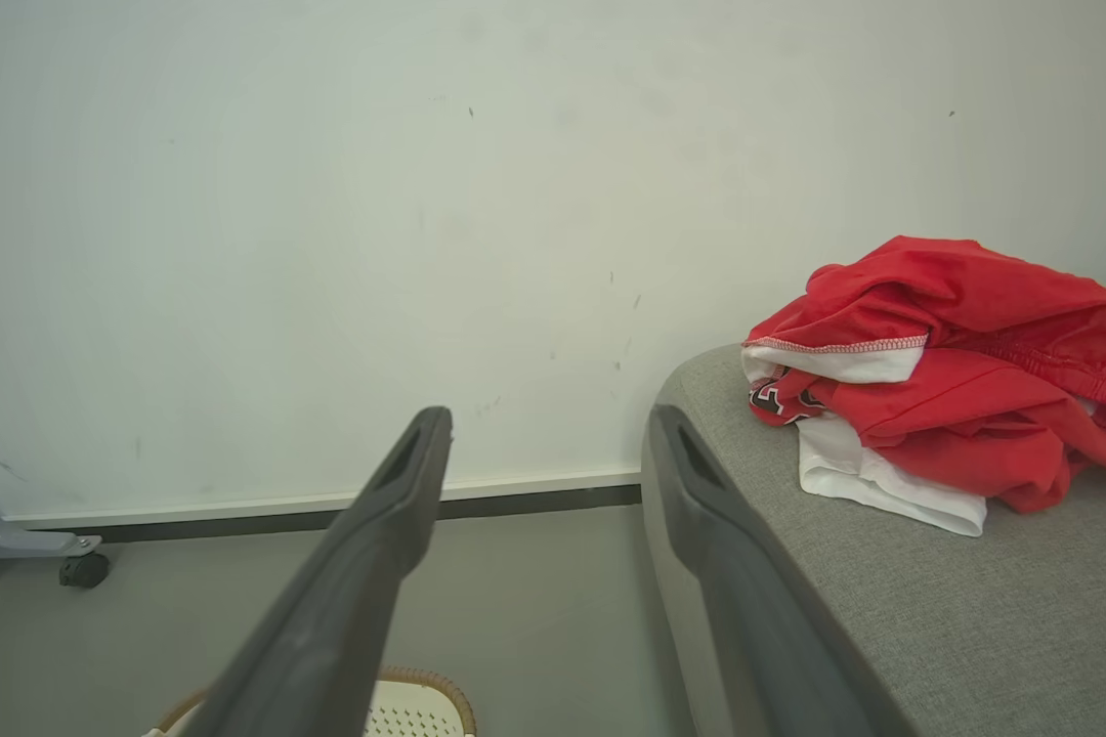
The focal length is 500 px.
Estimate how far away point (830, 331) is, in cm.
29.1
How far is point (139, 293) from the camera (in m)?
0.636
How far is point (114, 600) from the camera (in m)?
0.722
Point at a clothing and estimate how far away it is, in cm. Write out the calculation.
Position in the image: (951, 344)
Edges: (933, 480), (1009, 258)
Apparent size = √((1009 - 933)² + (480 - 258)²) = 235 px
Actual size ≈ 12.7 cm
Distance from the camera = focal length × actual size / apparent size = 500 × 12.7 / 235 = 27.0 cm
